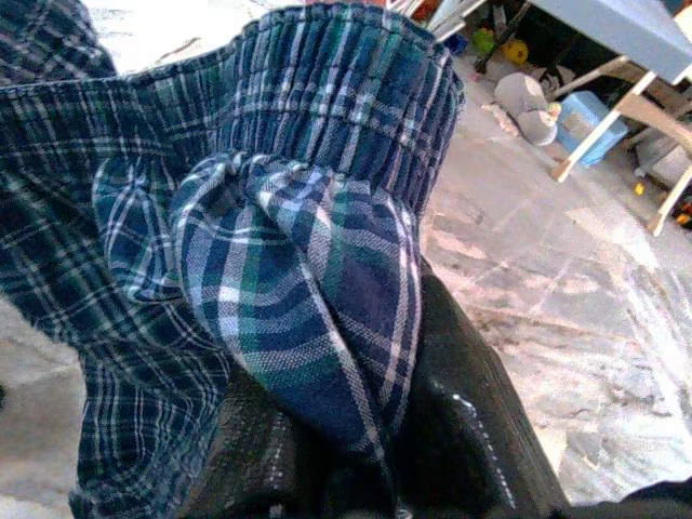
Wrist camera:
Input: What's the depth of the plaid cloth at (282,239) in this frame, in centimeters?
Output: 6.3 cm
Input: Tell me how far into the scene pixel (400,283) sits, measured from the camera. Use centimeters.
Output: 6.4 cm
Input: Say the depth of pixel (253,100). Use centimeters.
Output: 8.2 cm
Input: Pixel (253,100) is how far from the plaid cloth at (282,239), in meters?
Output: 0.034 m
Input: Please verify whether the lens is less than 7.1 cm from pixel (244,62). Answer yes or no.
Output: no
